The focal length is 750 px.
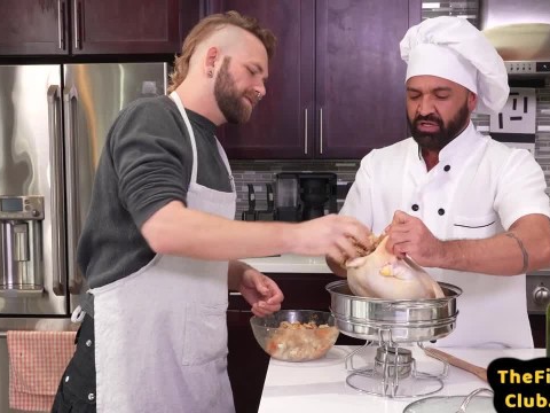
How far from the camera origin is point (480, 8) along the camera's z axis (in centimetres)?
345

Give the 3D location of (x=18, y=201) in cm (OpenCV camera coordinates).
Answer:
(-109, -2, 314)

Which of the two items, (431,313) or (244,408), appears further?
(244,408)

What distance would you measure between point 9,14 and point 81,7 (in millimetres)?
320

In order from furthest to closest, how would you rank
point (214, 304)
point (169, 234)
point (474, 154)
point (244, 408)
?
point (244, 408)
point (474, 154)
point (214, 304)
point (169, 234)

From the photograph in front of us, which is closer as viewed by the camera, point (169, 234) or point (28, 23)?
point (169, 234)

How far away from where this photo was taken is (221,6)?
11.4ft

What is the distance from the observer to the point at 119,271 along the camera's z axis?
1.58m

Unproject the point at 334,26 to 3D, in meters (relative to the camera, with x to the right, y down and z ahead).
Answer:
(0.27, -0.83, 3.49)

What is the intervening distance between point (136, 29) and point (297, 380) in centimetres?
215

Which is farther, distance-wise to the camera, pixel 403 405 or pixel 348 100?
pixel 348 100

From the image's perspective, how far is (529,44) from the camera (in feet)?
10.8

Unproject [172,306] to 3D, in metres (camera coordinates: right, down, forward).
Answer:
(-0.22, 0.22, 1.62)

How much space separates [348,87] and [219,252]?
87.9 inches

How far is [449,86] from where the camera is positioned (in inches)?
81.8

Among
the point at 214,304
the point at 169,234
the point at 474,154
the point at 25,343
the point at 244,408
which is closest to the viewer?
the point at 169,234

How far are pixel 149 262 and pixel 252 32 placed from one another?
0.56m

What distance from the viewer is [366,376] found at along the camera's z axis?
163 centimetres

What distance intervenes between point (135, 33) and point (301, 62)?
30.6 inches

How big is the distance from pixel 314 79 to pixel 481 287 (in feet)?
5.46

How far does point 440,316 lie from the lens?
1461 millimetres

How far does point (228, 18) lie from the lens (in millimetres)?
1666

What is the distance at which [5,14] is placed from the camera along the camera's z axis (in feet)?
10.7
